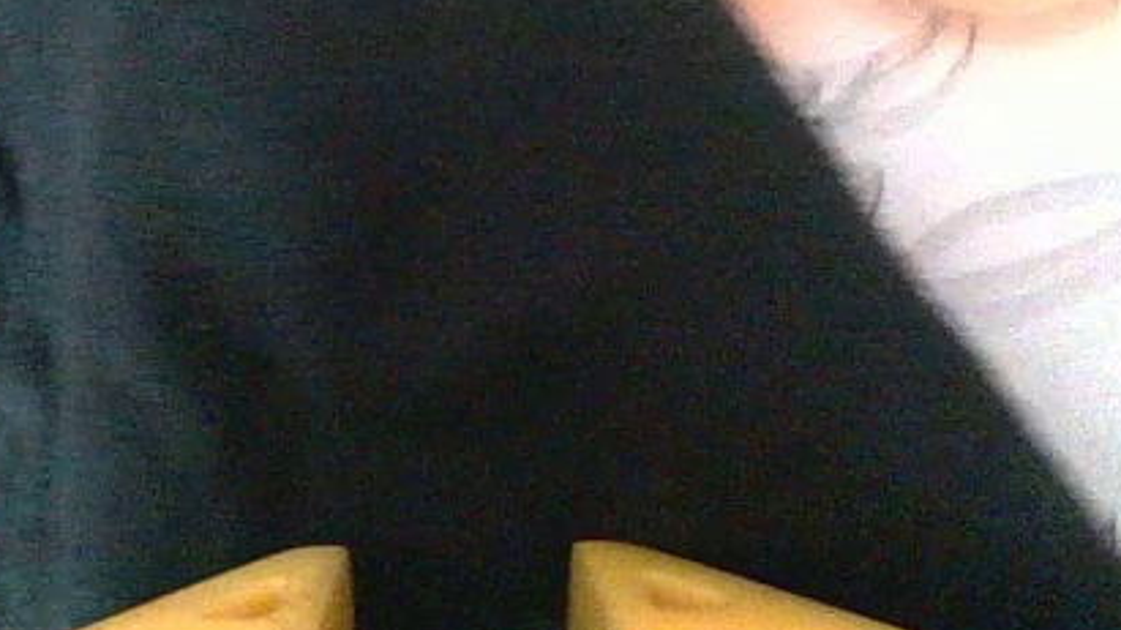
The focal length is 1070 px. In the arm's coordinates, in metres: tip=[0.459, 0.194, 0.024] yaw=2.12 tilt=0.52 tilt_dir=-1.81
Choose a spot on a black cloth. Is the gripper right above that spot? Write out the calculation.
Black cloth: at (115, 83)
Going straight down, the gripper lands at: (471, 586)
Offset right in the image ≈ -0.035 m
Offset up in the image ≈ 0.046 m
Image right, in the arm's axes = (cos(yaw), sin(yaw)) = (cos(2.12), sin(2.12)) = (-0.522, 0.853)
Image up, in the arm's axes = (-sin(yaw), cos(yaw)) = (-0.853, -0.522)
Move = offset right · image right + offset up · image up = -0.035 · (-0.522, 0.853) + 0.046 · (-0.853, -0.522) = (-0.021, -0.054) m
New position = tip + move = (0.459, 0.194) + (-0.021, -0.054) = (0.438, 0.140) m
Length of the move = √((-0.021)² + (-0.054)²) = 0.058 m
Lined up (within 0.02 m)? 0.058 ≥ 0.02, so no
